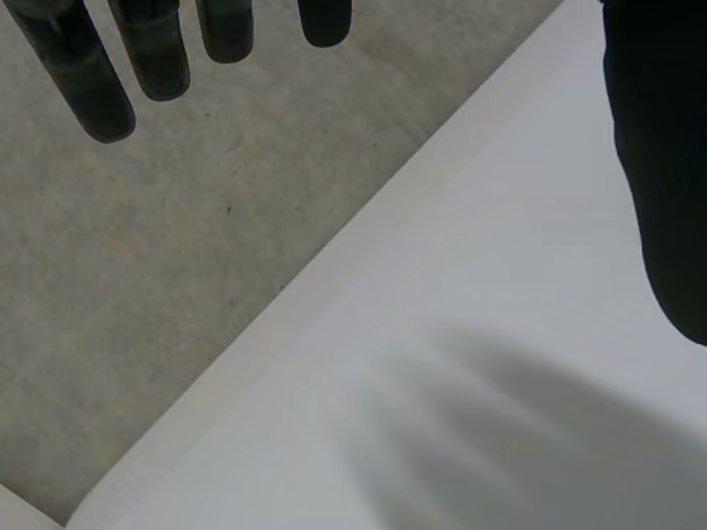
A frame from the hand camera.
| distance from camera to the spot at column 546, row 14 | 69.6 cm |
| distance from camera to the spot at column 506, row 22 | 68.6 cm |
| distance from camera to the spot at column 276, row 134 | 63.2 cm |
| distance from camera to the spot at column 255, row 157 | 63.0 cm |
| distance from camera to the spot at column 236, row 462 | 40.9 cm |
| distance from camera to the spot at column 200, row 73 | 60.2 cm |
